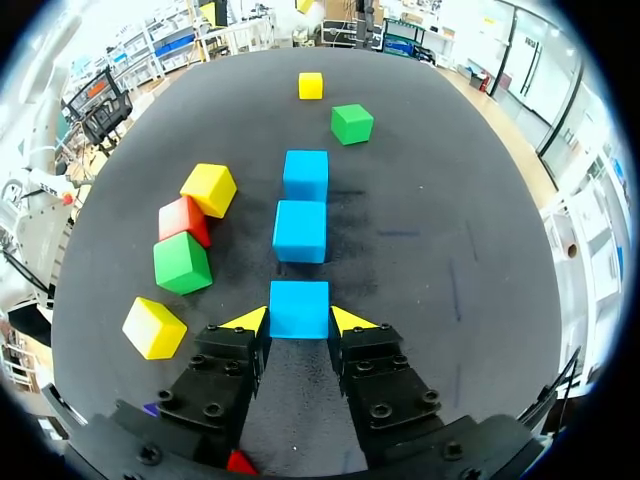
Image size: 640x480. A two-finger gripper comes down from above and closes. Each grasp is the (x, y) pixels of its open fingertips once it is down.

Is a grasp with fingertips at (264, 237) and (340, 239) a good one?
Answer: Yes

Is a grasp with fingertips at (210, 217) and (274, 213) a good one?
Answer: No

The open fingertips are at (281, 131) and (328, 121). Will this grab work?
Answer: No

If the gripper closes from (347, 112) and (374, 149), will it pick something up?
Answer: Yes

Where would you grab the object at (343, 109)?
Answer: [[314, 127], [384, 132]]

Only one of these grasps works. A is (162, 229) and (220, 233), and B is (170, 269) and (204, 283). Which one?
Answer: A

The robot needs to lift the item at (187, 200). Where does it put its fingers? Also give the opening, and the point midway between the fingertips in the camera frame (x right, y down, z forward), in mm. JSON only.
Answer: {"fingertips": [[157, 228], [231, 228]], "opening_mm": 75, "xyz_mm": [-92, -3, 150]}

